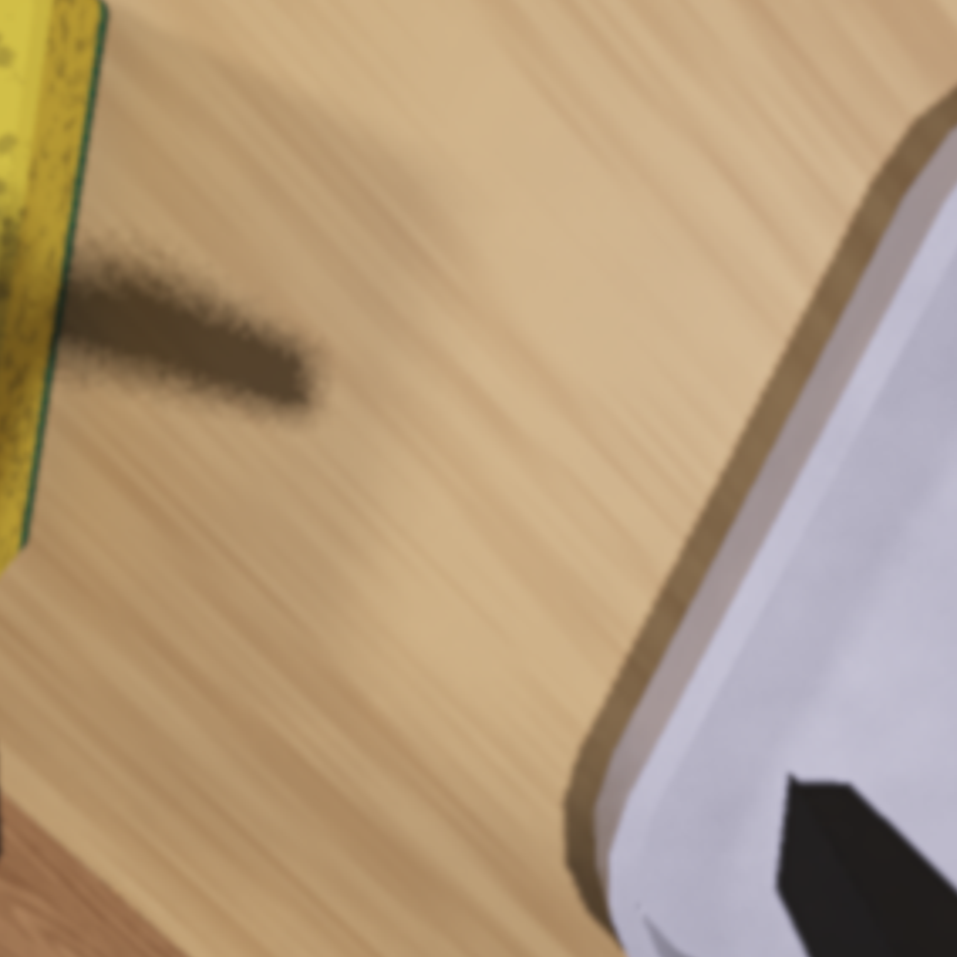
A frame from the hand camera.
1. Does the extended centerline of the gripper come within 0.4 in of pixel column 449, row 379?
nope
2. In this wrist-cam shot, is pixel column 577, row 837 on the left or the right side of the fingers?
Hmm, right.
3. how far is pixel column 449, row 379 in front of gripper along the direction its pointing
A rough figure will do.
About 0.12 m along the axis.
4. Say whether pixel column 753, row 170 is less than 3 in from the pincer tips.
nope
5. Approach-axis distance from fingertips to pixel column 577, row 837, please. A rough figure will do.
It's 0.12 m.
